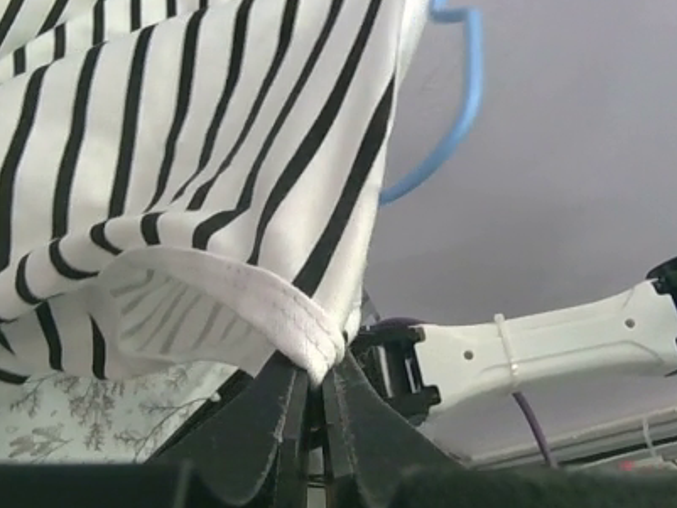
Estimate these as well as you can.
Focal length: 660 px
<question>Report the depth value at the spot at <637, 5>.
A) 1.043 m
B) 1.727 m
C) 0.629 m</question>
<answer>C) 0.629 m</answer>
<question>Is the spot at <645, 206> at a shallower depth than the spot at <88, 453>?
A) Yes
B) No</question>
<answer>B) No</answer>
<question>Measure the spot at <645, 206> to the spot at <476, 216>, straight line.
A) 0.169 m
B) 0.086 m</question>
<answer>A) 0.169 m</answer>
